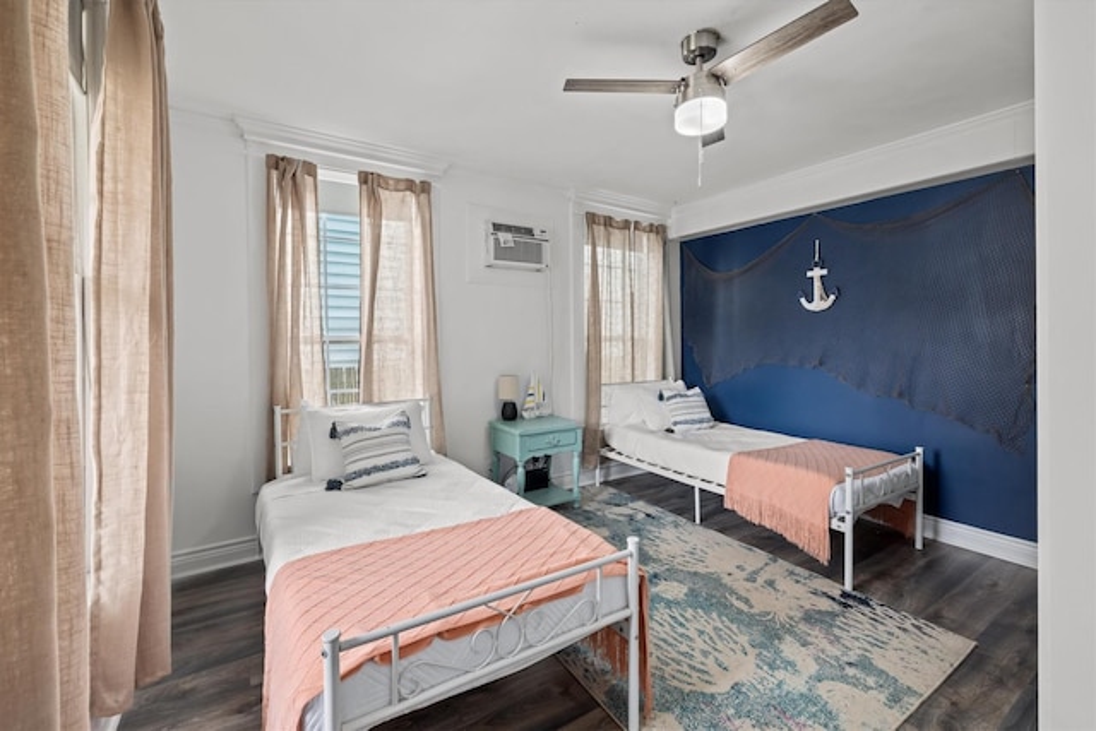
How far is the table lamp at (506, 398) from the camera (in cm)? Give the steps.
Edge pixels: (507, 374), (507, 421)
Physical size ~ 36.3 cm
Size in pixels = 421 - 374 = 47 px
Focal length ~ 490 px
Distance from the camera = focal length * physical size / size in pixels = 490 * 36.3 / 47 = 378.4 cm
